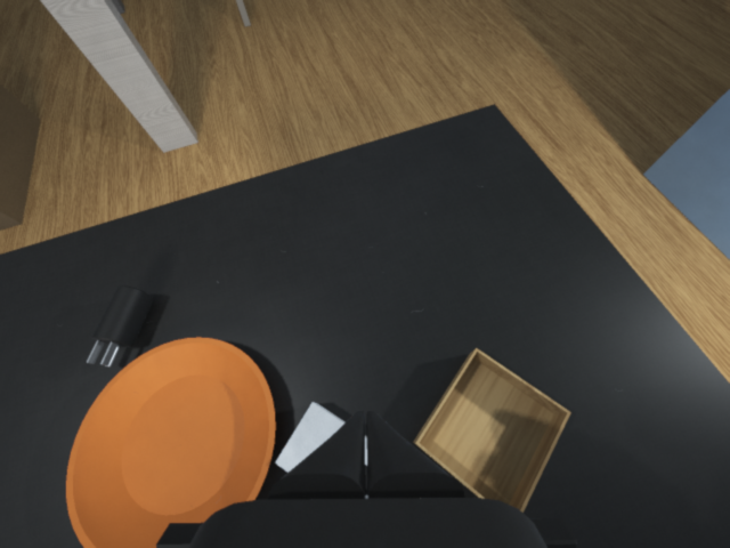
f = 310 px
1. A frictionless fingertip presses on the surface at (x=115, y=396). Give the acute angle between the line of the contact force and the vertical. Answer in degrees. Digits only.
32
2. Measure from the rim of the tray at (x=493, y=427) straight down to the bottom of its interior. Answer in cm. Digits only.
2.0
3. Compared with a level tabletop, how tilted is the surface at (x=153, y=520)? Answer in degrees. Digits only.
26
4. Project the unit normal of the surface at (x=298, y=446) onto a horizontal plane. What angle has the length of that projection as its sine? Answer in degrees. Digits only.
0
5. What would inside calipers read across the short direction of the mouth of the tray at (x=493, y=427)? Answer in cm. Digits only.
7.1
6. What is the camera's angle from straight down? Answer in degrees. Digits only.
26
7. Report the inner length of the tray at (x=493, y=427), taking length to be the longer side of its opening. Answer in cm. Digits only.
7.9
